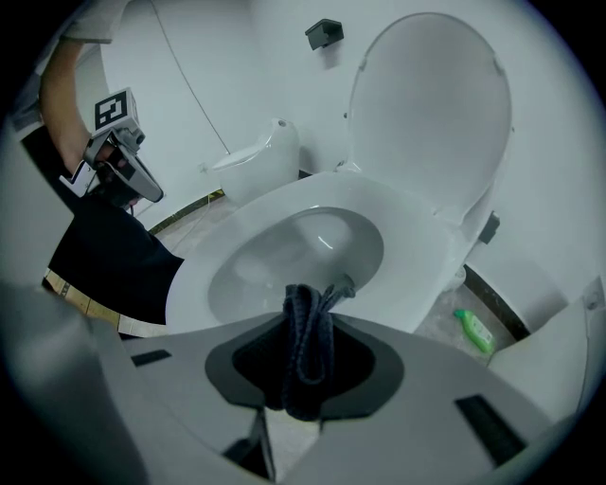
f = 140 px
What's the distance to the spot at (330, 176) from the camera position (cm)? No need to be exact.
32
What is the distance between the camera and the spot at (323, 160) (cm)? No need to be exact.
101
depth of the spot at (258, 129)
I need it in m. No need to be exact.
1.24
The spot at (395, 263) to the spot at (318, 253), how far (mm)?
243
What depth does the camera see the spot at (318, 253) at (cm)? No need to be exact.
40
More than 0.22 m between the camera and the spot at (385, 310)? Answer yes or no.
No.
